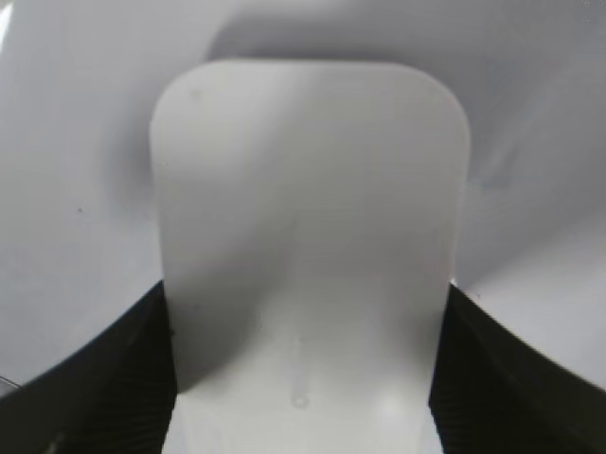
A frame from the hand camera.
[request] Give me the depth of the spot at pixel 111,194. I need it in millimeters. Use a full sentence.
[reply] The camera is separated from the spot at pixel 111,194 by 149 millimeters.
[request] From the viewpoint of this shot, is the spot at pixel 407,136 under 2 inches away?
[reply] no
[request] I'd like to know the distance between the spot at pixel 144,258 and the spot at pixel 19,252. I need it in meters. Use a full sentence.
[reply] The vector from the spot at pixel 144,258 to the spot at pixel 19,252 has a length of 0.046 meters.
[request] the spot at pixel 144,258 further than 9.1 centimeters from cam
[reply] yes
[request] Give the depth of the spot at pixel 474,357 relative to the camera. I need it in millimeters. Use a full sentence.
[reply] The z-distance from the camera to the spot at pixel 474,357 is 84 millimeters.
